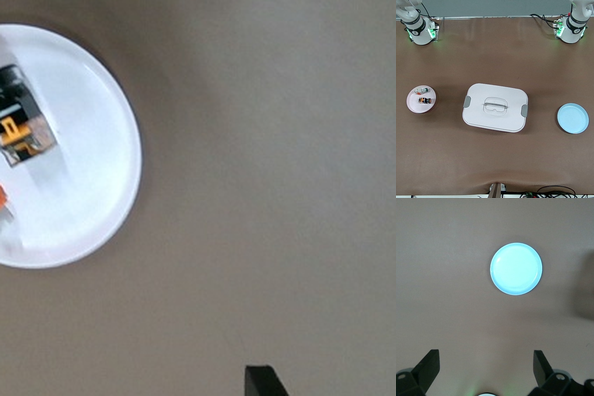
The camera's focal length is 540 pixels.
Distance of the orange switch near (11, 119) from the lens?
Roughly 0.351 meters from the viewpoint.

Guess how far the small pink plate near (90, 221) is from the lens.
It's about 0.406 meters away.

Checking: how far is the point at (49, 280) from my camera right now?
Looks like 0.432 meters.

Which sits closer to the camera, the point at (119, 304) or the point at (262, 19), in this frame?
Should be the point at (262, 19).

